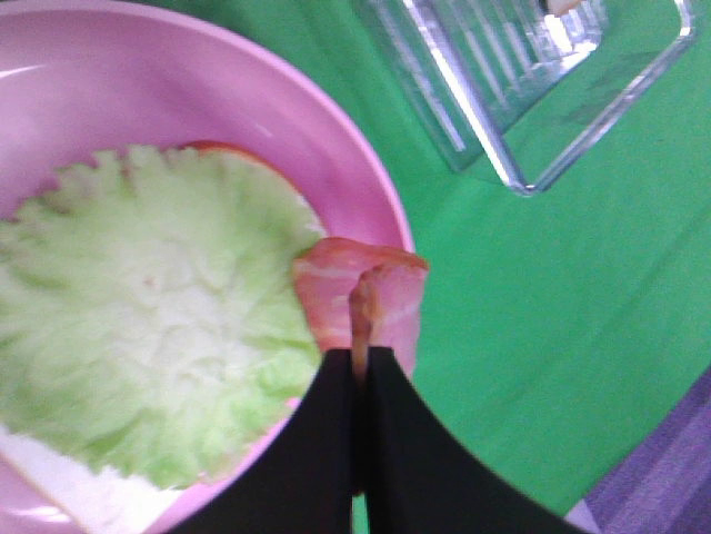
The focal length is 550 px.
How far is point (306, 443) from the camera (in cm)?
8.0
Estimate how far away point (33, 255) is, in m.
0.161
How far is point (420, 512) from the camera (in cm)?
6.2
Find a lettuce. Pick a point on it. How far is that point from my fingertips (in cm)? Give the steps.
Where the fingertips would meet: at (352, 386), depth ~ 12.1 cm
Lettuce: at (159, 345), depth ~ 18.3 cm
Ahead = object depth - fingertip depth = 18.3 - 12.1 = 6.2 cm
Right of the fingertips ~ -6.4 cm
Down from the fingertips ~ 0.2 cm
Straight-line distance = sqrt(ahead**2 + right**2 + down**2) = sqrt(6.2**2 + (-6.4)**2 + 0.2**2) = 8.9 cm
